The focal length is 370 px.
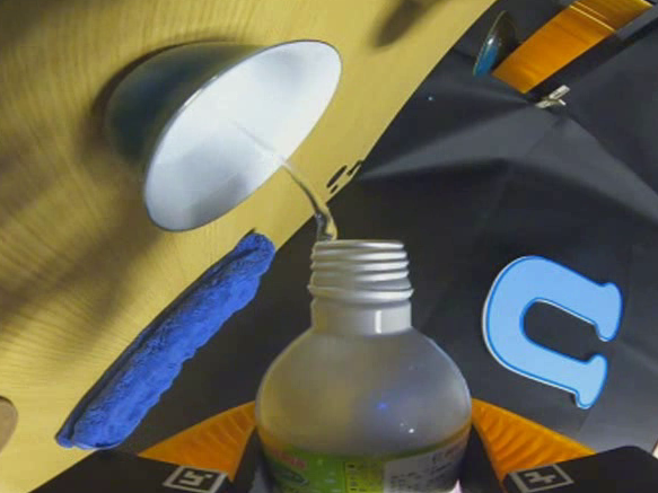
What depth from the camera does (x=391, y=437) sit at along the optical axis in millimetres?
71

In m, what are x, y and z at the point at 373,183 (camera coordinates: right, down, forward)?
(0.072, -0.119, 0.586)

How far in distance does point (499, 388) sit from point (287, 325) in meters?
0.351

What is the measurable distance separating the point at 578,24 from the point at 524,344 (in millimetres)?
539

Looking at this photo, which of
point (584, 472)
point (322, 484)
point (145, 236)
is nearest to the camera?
point (584, 472)

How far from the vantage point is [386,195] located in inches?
22.91

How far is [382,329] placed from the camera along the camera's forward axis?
0.086 m

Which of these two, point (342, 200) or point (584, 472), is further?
point (342, 200)

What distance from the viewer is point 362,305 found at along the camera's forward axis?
0.086m

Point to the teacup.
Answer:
(234,135)

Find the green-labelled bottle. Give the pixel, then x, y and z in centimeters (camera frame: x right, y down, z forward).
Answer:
(363, 412), at (0.7, 4.3, 7.4)

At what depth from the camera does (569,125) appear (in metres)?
0.494

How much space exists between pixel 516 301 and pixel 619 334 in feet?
0.826

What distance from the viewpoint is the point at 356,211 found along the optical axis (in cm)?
59.3

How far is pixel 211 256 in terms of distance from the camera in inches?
12.47

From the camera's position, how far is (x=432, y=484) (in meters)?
0.076

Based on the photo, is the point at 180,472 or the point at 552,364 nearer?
the point at 180,472

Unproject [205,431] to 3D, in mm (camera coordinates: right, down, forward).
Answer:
(-42, 67, 98)

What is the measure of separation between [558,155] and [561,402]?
18.87 inches
